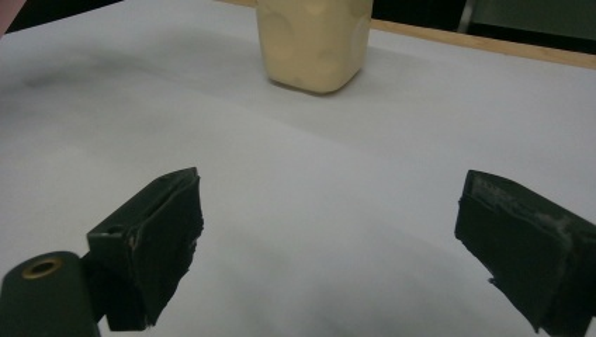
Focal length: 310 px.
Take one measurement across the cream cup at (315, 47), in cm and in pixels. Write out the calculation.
Physical size ≈ 9.6 cm
Opposite edges: (260, 47), (366, 47)
Apparent size = 366 - 260 = 106 px
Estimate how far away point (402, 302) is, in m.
0.141
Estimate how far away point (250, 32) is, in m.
0.399
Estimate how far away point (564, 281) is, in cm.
6.2
